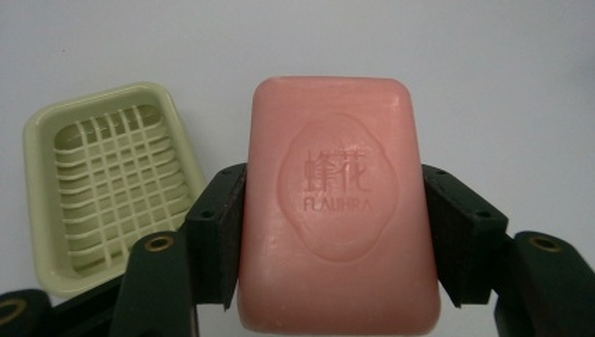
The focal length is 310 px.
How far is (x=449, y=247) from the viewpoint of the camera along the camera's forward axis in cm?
7.5

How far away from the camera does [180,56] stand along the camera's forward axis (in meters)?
0.256

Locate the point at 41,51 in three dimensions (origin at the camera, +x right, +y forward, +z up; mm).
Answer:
(-209, 246, 96)

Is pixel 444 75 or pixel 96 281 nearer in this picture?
pixel 96 281

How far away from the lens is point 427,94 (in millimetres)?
260

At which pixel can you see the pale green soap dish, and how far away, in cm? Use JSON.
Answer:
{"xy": [105, 183], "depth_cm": 18.0}

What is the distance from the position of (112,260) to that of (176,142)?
0.238 feet

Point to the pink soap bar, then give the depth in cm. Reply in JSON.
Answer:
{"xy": [337, 204], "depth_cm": 7.7}

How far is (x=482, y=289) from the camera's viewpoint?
0.235 ft

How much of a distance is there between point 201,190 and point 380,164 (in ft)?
0.374

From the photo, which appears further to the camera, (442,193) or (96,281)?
(96,281)

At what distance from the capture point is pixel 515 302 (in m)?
0.063

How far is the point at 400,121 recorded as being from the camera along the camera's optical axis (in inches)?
3.33

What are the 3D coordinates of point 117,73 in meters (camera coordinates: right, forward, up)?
(-0.144, 0.242, 0.076)

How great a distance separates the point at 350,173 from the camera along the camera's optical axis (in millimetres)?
80

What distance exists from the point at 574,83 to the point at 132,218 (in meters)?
0.386

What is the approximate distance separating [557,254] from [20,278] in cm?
23.5

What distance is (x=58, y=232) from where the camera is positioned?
155mm

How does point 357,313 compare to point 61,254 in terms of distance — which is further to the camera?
point 61,254
